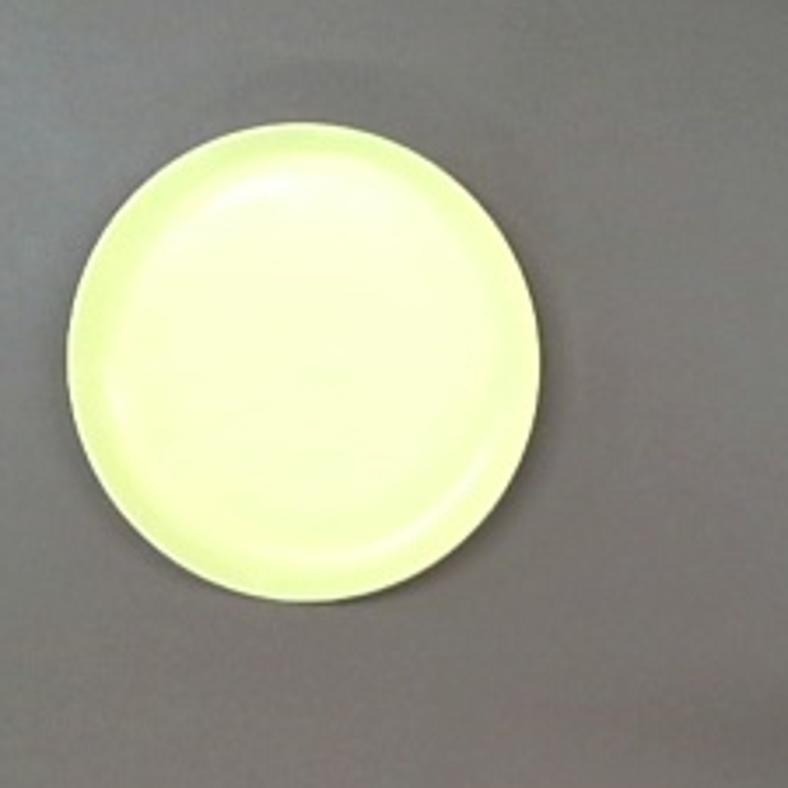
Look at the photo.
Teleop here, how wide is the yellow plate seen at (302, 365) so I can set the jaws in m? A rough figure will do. 0.19 metres
